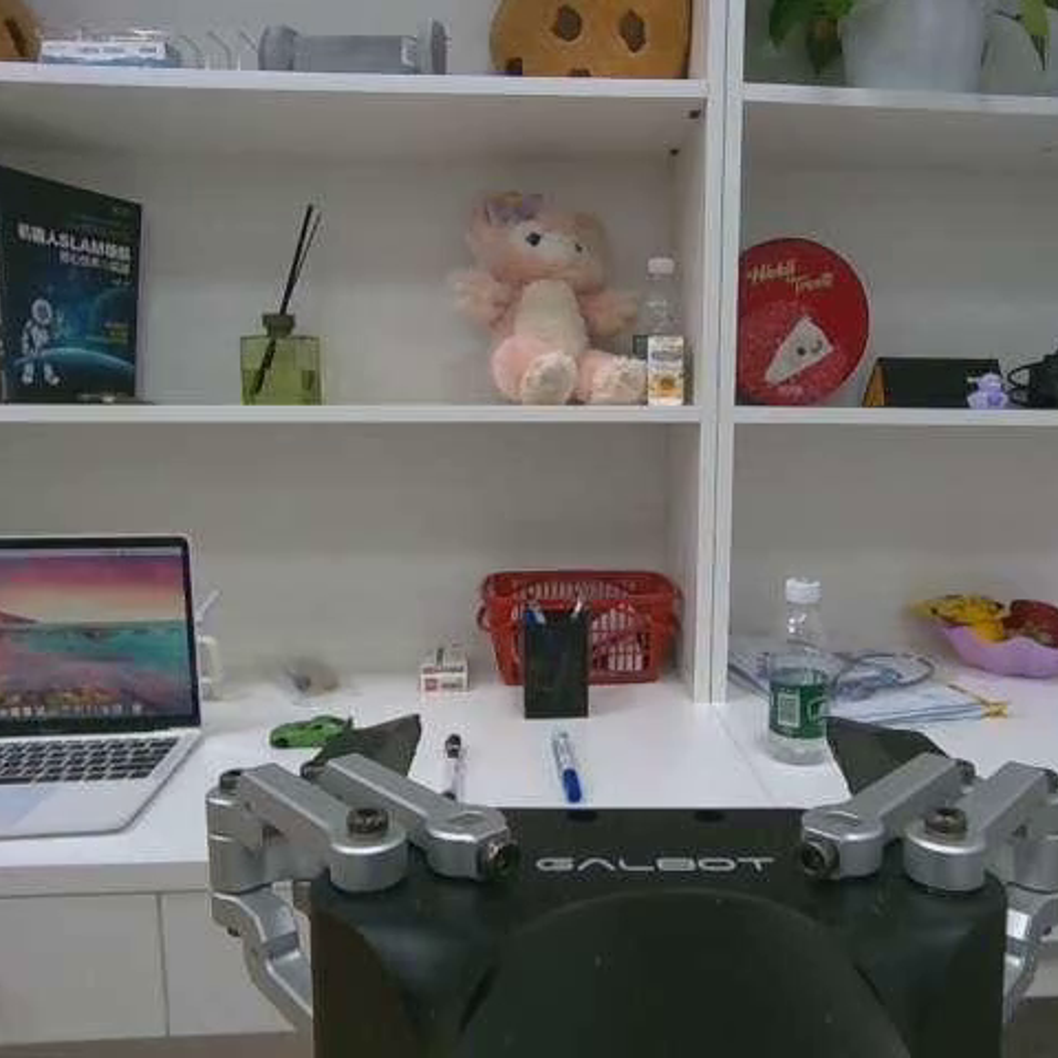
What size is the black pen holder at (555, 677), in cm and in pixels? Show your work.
Real size ≈ 11.7 cm
Edges: (555, 613), (555, 717)
Size in the image = 717 - 613 = 104 px
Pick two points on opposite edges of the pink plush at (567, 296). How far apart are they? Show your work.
Real size ≈ 21.8 cm
Edges: (459, 300), (634, 295)
Size in the image = √((634 - 459)² + (300 - 295)²) = 175 px
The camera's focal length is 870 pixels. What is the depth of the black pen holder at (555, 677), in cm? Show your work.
Depth = focal length · real size / size in the image = 870 · 11.7 / 104 = 97.9 cm
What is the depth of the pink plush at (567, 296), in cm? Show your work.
Depth = focal length · real size / size in the image = 870 · 21.8 / 175 = 108.4 cm
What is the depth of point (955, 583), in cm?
127.1
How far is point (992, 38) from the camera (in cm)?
111.0
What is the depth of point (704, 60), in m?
0.94
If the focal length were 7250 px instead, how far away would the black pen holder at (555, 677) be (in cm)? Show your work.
Depth = focal length · real size / size in the image = 7250 · 11.7 / 104 = 815.6 cm
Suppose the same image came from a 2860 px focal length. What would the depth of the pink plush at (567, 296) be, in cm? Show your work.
Depth = focal length · real size / size in the image = 2860 · 21.8 / 175 = 356.3 cm
